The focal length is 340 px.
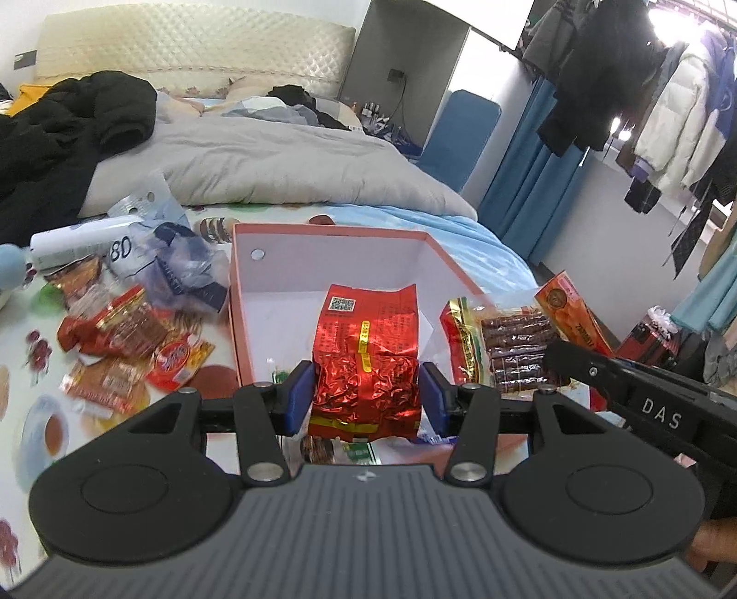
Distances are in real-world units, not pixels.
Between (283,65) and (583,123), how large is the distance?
1510mm

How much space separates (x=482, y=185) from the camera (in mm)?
2283

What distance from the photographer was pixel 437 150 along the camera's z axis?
1.760 meters

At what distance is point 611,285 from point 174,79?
2.760 meters

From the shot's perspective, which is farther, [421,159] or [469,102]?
[421,159]

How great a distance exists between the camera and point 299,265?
0.491 metres

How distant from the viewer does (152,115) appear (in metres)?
0.563

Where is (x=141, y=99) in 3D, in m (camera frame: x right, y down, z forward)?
(-0.496, -0.417, 0.547)

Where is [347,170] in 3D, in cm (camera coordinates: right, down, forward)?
(-5.1, -29.5, 81.5)

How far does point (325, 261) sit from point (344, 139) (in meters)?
0.710

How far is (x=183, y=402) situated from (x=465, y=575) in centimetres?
8.2

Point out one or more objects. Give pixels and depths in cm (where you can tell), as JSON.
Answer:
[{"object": "pink box", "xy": [237, 318]}, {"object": "printed sheet", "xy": [28, 369]}, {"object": "crumpled blue bag", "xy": [184, 267], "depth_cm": 39.9}, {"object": "red foil pack", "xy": [366, 364], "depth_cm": 15.1}]

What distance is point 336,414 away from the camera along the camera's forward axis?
138 millimetres

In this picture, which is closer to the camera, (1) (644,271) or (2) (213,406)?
(2) (213,406)

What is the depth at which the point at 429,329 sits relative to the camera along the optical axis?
0.531m

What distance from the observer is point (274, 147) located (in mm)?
805

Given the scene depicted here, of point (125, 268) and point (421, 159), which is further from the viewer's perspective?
point (421, 159)

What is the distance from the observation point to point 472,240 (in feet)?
2.795
